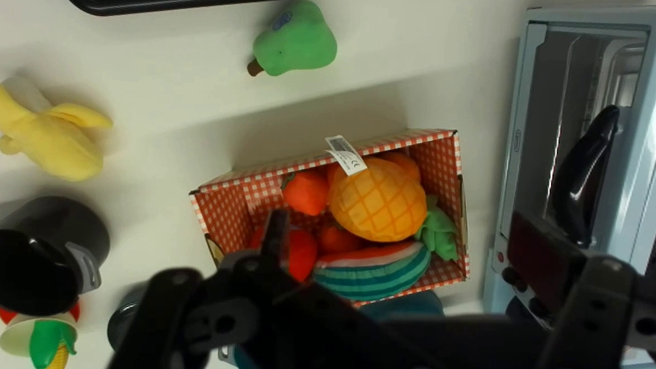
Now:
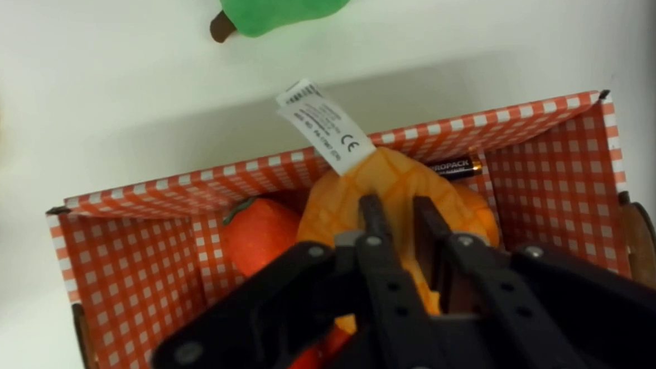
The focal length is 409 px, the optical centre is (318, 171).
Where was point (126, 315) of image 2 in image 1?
[224, 235]
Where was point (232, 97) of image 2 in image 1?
[260, 106]
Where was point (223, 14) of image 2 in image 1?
[256, 62]
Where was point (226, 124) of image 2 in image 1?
[257, 121]
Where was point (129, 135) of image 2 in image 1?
[197, 129]
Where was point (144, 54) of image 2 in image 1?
[203, 80]
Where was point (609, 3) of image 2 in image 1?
[483, 47]
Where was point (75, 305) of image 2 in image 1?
[206, 234]
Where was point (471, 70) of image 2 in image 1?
[402, 87]
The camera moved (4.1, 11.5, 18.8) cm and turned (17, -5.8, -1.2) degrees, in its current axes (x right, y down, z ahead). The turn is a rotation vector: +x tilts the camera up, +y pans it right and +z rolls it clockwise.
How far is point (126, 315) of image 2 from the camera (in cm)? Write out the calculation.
In image 1: (224, 235)
Lens distortion: small
Without the rotation = (224, 235) rotated by (-17, 5.8, 1.2) degrees = (257, 365)
Disparity in x = 257 - 126 = 131 px
Pixels from centre = 257 - 318 = -61 px
Depth = (focal length * move right - pixels from centre * move ahead) / disparity = (409 * 4.1 - (-61) * 18.8) / 131 = (1676.9 - (-1146.8)) / 131 = 2823.7 / 131 = 21.6 cm
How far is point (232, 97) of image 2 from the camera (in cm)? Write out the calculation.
In image 1: (260, 106)
Lens distortion: small
Without the rotation = (260, 106) rotated by (-17, 5.8, 1.2) degrees = (302, 228)
Disparity in y = 228 - 97 = 131 px
Pixels from centre = 228 - 171 = 57 px
Depth = (focal length * move down - pixels from centre * move ahead) / disparity = (409 * 11.5 - 57 * 18.8) / 131 = (4703.5 - 1071.6) / 131 = 3631.9 / 131 = 27.7 cm
